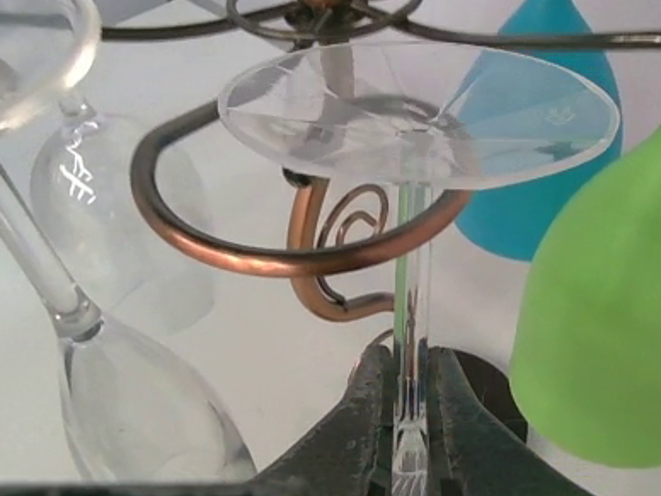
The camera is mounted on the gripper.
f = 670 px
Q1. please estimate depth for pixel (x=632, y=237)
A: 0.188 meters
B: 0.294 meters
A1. A: 0.188 meters

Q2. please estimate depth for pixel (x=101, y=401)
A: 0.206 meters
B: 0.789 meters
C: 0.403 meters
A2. A: 0.206 meters

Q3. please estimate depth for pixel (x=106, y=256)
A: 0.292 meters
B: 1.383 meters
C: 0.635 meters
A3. A: 0.292 meters

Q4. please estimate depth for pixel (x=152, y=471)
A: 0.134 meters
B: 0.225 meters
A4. B: 0.225 meters

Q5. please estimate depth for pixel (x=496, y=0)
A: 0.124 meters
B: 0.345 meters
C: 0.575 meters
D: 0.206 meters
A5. C: 0.575 meters

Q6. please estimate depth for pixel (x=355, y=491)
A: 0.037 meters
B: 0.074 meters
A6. B: 0.074 meters

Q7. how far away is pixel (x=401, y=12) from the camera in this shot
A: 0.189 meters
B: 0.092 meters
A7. A: 0.189 meters

